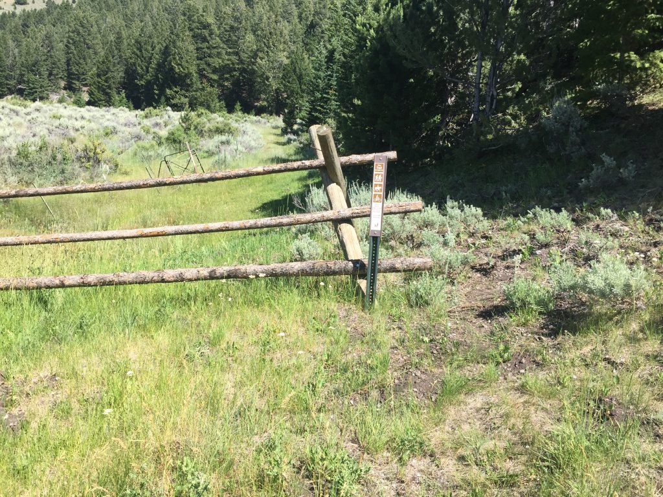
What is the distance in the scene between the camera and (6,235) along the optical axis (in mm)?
7141

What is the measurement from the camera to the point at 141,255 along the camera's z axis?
558 cm

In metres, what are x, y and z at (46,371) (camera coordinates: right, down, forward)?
(-2.07, 0.89, 3.18)

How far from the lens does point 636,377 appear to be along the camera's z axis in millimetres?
2680

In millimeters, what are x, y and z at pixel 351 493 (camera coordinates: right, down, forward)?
(98, 1173, 2098)

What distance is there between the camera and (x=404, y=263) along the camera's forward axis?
3.93 metres

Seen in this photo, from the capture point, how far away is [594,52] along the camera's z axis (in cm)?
768

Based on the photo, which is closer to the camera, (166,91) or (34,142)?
(34,142)

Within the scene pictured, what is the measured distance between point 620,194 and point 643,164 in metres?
0.95

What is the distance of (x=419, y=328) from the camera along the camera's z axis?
3.66 m

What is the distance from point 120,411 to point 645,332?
3512mm

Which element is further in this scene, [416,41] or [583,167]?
[416,41]

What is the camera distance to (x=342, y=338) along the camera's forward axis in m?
3.47

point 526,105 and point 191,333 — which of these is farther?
point 526,105

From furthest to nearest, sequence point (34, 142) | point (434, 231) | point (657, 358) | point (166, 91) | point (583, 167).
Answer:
point (166, 91), point (34, 142), point (583, 167), point (434, 231), point (657, 358)

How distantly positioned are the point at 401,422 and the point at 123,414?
1616 mm

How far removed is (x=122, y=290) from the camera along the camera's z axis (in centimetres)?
429

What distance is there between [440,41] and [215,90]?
51.7 metres

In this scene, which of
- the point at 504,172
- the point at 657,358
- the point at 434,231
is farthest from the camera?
the point at 504,172

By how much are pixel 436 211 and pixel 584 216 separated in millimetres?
1963

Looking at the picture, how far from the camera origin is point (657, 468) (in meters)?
2.07

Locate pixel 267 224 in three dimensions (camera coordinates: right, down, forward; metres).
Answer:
(-0.64, -0.23, 4.34)

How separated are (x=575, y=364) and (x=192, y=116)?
28.7 metres
